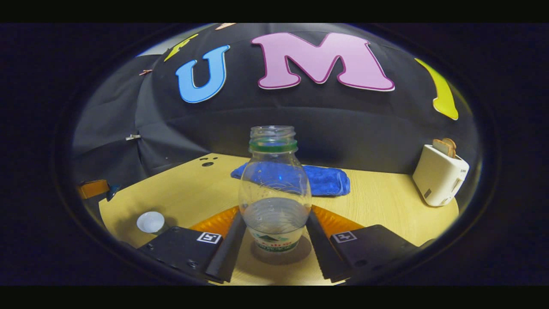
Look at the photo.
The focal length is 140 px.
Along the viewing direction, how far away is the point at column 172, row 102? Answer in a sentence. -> The point at column 172, row 102 sits about 0.512 m away.
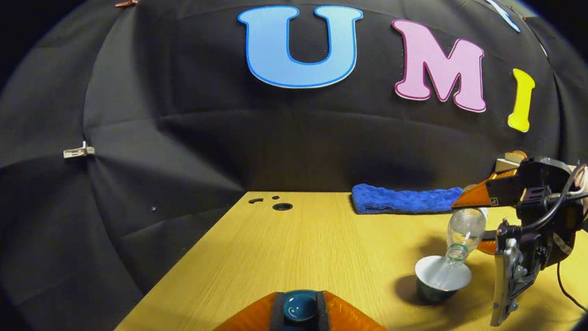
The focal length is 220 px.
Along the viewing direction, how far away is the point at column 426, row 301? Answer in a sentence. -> The point at column 426, row 301 sits about 0.183 m away.
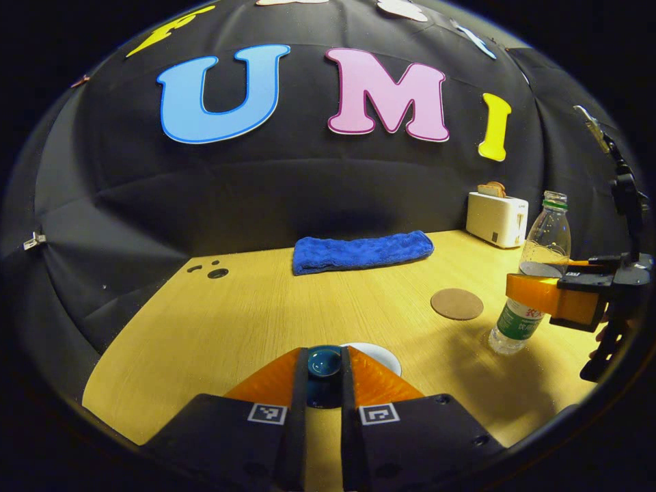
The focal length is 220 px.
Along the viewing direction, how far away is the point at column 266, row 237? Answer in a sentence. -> The point at column 266, row 237 sits about 0.563 m away.
